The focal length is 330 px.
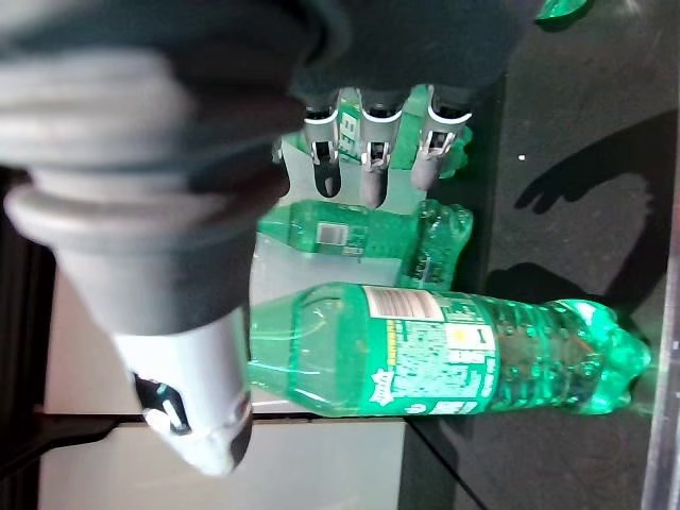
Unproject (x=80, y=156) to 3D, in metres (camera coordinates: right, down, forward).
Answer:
(-0.032, -0.015, 0.044)

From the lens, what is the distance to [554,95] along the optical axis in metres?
0.258

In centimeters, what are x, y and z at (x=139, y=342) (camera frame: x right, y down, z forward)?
(-3.5, 1.4, 6.4)

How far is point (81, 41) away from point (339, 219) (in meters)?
0.328

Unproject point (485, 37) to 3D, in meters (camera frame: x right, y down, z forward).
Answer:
(0.034, -0.049, 0.071)

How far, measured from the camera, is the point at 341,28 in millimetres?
60

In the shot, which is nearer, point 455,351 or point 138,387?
point 138,387

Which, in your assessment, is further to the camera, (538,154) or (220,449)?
(538,154)

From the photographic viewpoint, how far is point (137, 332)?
62mm

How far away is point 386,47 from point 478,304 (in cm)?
12.8

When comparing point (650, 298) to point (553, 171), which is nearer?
point (650, 298)

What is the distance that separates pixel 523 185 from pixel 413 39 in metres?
0.264

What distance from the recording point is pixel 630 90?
0.672 feet

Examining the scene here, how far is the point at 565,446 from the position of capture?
237 millimetres

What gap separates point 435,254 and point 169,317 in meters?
0.320

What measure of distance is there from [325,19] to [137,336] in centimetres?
6.5

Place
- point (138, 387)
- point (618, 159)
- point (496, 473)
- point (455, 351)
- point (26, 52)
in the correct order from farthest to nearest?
point (496, 473) → point (618, 159) → point (455, 351) → point (138, 387) → point (26, 52)

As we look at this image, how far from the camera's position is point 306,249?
36.9 cm

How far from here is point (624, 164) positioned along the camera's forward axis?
8.14 inches

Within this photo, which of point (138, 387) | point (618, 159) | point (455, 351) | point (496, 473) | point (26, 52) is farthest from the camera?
point (496, 473)

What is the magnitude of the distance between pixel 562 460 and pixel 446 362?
18.2cm

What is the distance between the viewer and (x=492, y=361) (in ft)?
0.484

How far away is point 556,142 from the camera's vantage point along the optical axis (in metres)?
0.254
